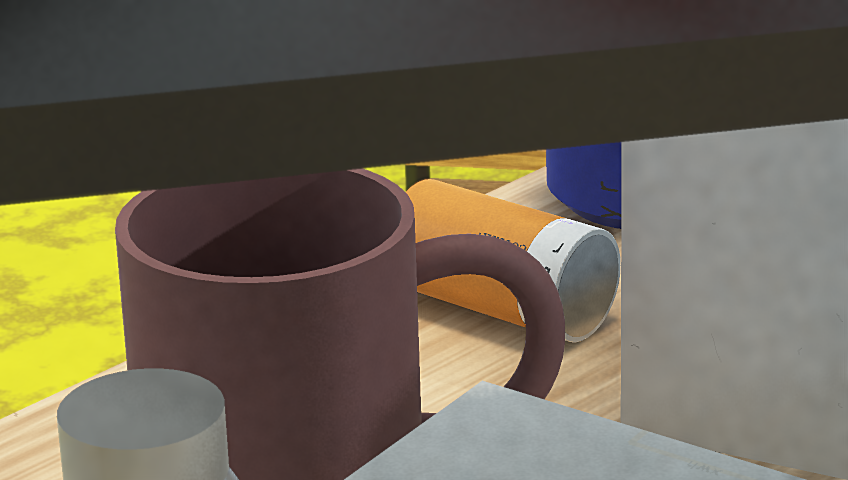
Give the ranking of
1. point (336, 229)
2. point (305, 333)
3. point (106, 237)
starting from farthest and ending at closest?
1. point (106, 237)
2. point (336, 229)
3. point (305, 333)

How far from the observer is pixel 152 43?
33.7cm

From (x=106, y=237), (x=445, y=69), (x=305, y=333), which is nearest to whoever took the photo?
(x=445, y=69)

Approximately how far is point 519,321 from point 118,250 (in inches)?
6.21

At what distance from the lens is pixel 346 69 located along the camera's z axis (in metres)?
0.327

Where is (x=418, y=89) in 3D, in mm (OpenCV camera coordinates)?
(-1, -19, 328)

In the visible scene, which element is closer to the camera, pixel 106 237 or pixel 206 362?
pixel 206 362

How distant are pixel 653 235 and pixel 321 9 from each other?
0.316 m

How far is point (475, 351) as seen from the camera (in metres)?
0.725

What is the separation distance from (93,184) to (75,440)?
0.446 ft

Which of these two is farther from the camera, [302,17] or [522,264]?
[522,264]

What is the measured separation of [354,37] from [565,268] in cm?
37.9

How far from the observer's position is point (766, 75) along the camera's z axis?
33.7 centimetres

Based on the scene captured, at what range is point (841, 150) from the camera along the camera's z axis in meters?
0.620

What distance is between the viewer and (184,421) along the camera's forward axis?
457 millimetres

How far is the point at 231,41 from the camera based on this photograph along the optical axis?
1.107 feet

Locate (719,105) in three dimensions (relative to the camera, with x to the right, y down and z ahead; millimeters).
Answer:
(39, -18, 337)

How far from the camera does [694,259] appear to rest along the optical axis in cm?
65.1

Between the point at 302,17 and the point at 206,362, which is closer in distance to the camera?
the point at 302,17

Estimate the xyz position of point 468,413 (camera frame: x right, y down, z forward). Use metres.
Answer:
(0.009, 0.035, 0.526)

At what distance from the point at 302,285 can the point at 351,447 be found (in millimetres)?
46

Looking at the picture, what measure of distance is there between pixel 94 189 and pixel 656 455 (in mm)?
208

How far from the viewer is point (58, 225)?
2.414m
